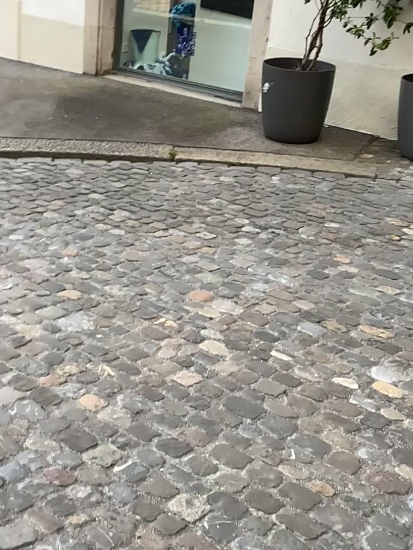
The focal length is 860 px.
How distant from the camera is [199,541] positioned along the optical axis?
7.17 feet

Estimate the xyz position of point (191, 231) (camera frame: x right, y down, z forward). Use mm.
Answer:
(-78, -218, 4372)

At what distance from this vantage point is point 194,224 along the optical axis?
4.49m

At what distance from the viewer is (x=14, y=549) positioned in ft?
6.91

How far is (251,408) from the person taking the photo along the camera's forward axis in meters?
2.80

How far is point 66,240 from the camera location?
13.7ft

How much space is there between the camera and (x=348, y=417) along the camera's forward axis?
279cm

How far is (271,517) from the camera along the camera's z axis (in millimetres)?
2295

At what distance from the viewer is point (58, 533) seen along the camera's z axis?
85.5 inches

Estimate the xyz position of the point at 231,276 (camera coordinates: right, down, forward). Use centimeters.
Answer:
(11, 1, 385)

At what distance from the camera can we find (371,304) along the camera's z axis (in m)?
3.67

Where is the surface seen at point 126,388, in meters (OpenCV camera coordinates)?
(-0.27, 0.38, 2.86)
